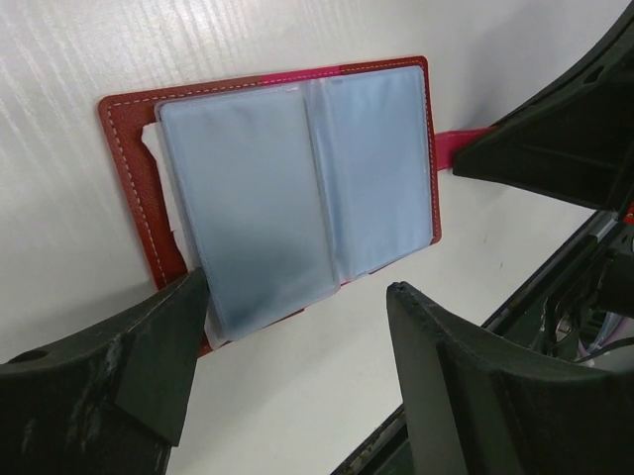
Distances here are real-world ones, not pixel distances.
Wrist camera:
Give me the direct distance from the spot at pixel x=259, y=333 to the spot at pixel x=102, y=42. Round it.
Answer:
0.13 m
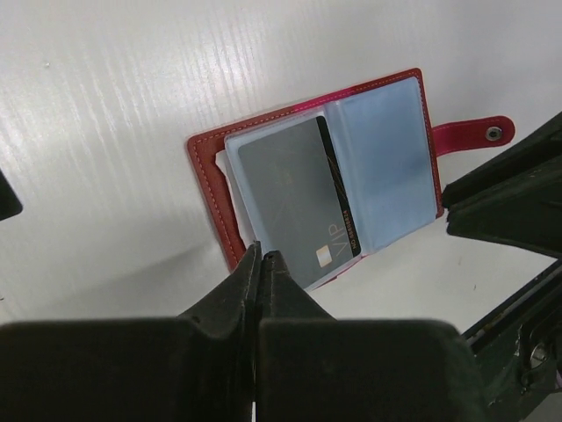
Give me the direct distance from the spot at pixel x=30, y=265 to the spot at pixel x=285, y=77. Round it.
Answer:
0.15 m
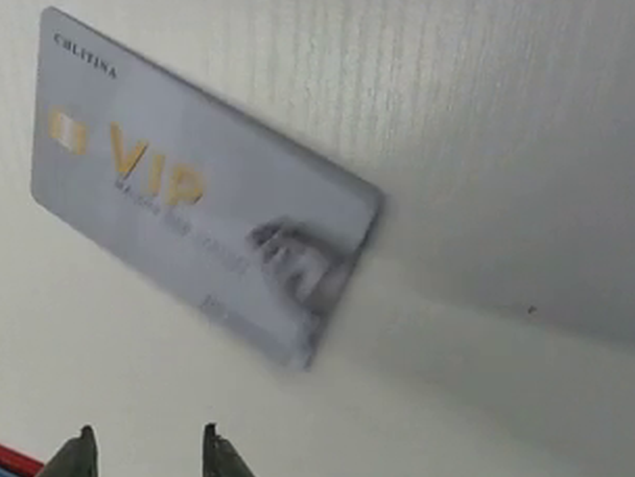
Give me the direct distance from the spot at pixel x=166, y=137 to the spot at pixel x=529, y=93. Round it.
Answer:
0.08 m
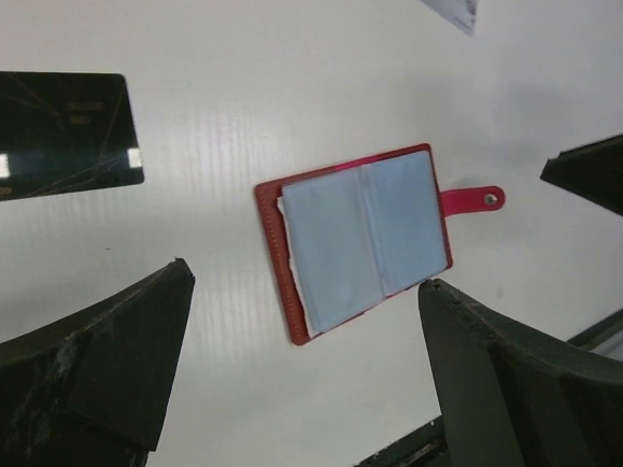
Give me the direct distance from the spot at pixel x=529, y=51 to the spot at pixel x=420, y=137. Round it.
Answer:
0.20 m
